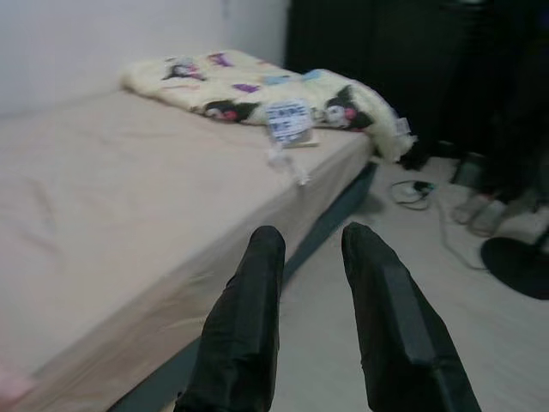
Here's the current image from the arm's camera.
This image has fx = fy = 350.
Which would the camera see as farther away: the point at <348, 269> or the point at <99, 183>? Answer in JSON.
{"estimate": "point at <99, 183>"}
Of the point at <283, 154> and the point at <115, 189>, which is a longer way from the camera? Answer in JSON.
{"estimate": "point at <283, 154>"}
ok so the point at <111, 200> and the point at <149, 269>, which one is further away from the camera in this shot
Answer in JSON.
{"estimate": "point at <111, 200>"}
